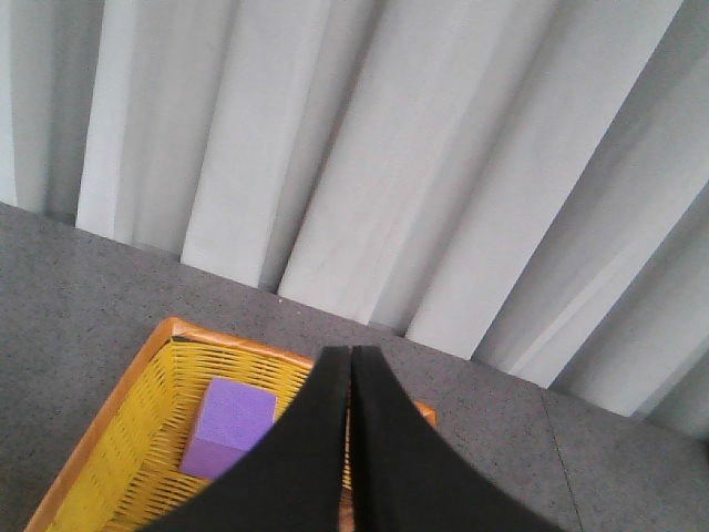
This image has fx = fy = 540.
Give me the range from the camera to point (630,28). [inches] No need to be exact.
20 inches

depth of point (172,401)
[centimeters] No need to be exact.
51 centimeters

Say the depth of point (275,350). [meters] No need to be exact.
0.54 meters

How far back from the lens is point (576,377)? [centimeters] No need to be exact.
79 centimeters

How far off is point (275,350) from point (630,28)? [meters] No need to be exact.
0.45 meters

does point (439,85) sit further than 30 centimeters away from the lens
yep

